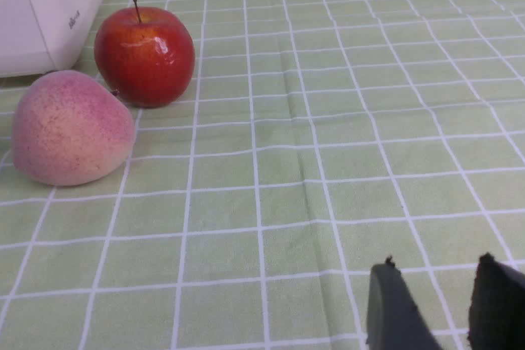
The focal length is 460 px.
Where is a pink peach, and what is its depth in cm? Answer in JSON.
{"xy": [73, 132], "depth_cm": 28.4}
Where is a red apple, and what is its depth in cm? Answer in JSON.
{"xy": [144, 48], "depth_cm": 35.1}
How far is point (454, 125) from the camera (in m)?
0.356
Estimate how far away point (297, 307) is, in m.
0.247
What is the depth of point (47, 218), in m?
0.306
